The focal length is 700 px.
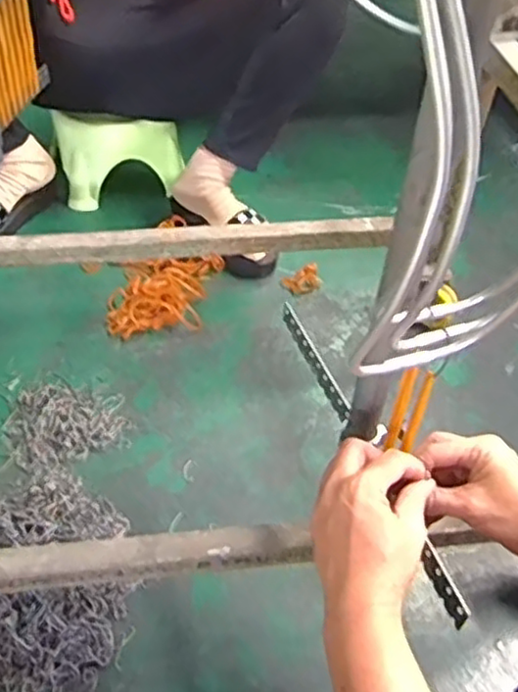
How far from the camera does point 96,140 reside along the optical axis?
118.2cm

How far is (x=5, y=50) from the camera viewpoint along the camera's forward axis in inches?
33.41

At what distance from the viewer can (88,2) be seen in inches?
42.81

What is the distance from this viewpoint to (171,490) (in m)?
0.854

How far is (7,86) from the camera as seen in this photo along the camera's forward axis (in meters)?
0.866

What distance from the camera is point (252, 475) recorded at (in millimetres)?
890

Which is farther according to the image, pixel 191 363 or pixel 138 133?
pixel 138 133

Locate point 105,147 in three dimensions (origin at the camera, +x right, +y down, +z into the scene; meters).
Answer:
(-0.261, -0.334, 1.190)

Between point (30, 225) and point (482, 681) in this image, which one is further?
point (30, 225)

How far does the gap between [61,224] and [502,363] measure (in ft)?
2.544

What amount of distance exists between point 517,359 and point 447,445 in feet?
2.005

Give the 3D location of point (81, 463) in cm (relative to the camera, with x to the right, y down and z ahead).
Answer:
(-22.4, 14.8, 86.5)

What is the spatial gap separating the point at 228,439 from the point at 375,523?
0.498 metres

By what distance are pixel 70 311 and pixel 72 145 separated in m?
0.320

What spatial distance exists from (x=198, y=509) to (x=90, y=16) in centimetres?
77.3

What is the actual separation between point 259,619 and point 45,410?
390 millimetres

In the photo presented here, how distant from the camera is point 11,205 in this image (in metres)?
1.150

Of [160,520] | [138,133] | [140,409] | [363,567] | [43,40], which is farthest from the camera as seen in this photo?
[138,133]

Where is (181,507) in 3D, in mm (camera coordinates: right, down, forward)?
(-95, 197, 841)

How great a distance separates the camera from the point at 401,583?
0.434 meters

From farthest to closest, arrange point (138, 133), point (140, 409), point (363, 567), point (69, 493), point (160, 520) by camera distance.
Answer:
point (138, 133) → point (140, 409) → point (160, 520) → point (69, 493) → point (363, 567)

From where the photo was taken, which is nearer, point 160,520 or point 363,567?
point 363,567

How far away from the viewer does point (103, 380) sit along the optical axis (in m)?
0.971
